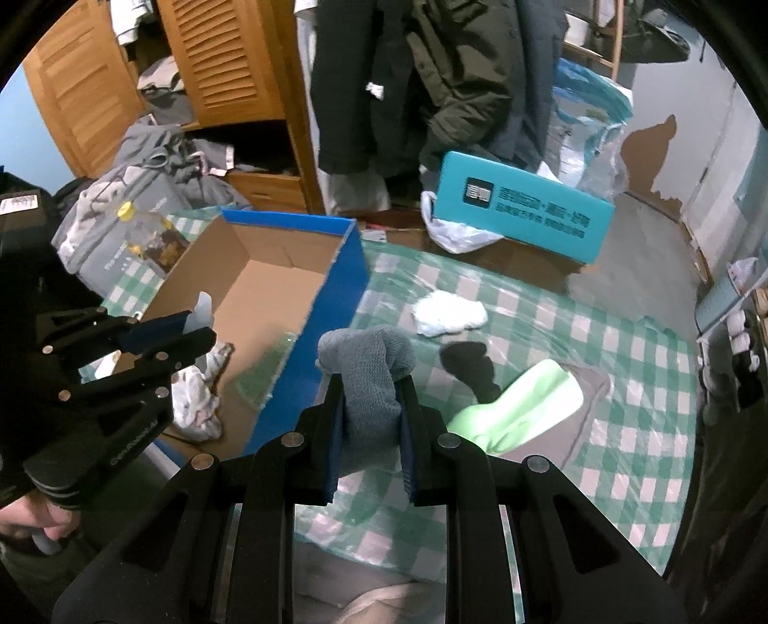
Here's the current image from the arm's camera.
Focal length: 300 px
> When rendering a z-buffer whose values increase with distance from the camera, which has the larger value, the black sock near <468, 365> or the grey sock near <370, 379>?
The black sock.
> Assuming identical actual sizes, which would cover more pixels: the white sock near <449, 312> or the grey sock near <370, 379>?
The grey sock.
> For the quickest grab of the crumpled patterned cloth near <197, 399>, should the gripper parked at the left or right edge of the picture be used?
Left.
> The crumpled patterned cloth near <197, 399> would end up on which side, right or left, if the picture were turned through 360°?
Left.
